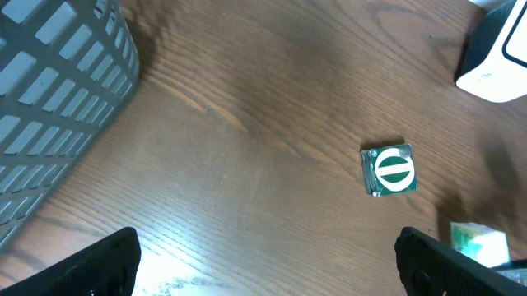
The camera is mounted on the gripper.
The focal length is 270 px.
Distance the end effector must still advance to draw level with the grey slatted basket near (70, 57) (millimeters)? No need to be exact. 111mm.
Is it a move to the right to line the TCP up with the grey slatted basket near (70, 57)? Nope.
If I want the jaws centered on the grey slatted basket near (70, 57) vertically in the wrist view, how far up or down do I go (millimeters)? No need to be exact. Up: 50mm.
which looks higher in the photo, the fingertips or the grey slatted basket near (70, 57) The grey slatted basket near (70, 57).
